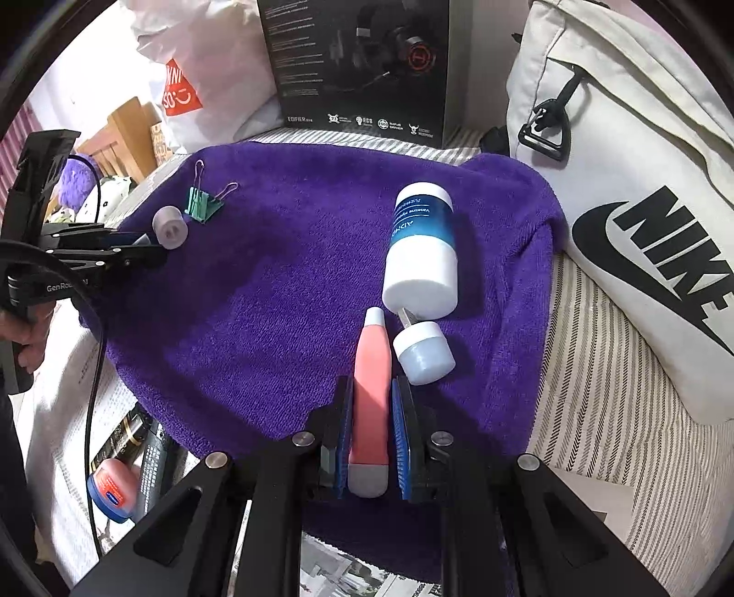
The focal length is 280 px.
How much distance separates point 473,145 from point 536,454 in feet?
0.965

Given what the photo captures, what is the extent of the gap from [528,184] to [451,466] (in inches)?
6.47

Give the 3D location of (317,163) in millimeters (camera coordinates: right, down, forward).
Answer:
(-44, -118, 198)

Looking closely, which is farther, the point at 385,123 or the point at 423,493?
the point at 385,123

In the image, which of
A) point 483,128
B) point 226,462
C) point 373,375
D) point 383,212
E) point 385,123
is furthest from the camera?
point 483,128

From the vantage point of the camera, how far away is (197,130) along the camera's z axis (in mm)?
263

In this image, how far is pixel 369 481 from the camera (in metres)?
0.098

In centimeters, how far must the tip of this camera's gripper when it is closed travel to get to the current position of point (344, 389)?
2.9

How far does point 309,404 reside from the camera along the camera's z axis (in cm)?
12.7

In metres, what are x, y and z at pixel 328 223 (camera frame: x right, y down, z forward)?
(-0.031, -0.062, 0.188)

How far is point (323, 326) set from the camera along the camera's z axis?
148 millimetres

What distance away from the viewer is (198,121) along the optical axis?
0.247 m

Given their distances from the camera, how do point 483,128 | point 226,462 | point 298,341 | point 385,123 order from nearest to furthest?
point 226,462, point 298,341, point 385,123, point 483,128

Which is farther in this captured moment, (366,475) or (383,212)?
(383,212)

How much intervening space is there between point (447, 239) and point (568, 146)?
101mm

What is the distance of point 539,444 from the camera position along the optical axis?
0.111 m

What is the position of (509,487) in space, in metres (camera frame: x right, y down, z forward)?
(0.038, 0.048, 0.060)

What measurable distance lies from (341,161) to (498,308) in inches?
5.96

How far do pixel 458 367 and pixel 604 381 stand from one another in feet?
0.320

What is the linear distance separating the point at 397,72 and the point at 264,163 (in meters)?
0.152

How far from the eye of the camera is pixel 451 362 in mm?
114

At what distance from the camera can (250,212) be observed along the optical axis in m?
0.205

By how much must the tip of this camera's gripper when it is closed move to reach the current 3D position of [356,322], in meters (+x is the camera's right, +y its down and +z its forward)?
(-0.010, -0.031, 0.019)

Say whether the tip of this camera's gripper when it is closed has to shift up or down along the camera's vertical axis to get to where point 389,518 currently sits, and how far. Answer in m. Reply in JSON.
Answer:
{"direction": "down", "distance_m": 0.046}

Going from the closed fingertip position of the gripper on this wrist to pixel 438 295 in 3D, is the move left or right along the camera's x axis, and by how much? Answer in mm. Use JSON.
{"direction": "right", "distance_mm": 28}

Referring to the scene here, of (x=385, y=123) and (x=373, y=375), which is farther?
(x=385, y=123)

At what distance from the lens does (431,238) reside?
5.04 inches
